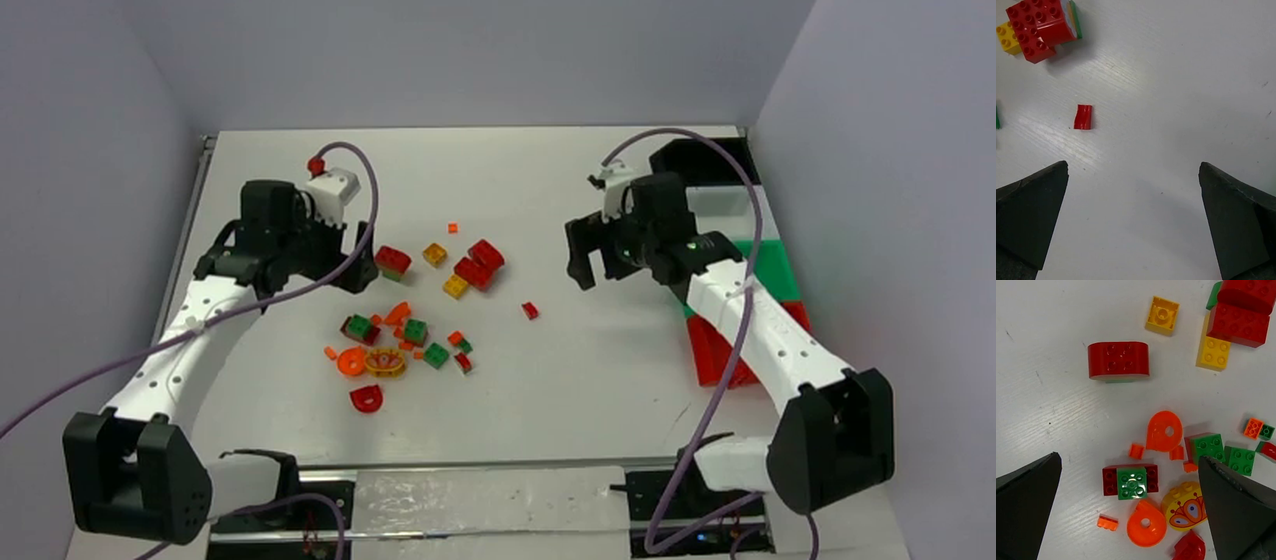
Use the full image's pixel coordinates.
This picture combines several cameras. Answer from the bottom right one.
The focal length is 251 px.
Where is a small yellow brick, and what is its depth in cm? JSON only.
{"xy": [1162, 314], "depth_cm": 29.0}
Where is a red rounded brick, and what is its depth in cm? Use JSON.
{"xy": [1118, 360], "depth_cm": 24.2}
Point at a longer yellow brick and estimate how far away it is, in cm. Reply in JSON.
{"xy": [1214, 351], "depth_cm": 29.2}
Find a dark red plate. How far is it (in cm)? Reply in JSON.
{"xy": [1110, 482], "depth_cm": 28.1}
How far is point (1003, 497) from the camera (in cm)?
8.9
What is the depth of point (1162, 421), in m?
0.295
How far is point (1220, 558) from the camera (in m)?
0.113
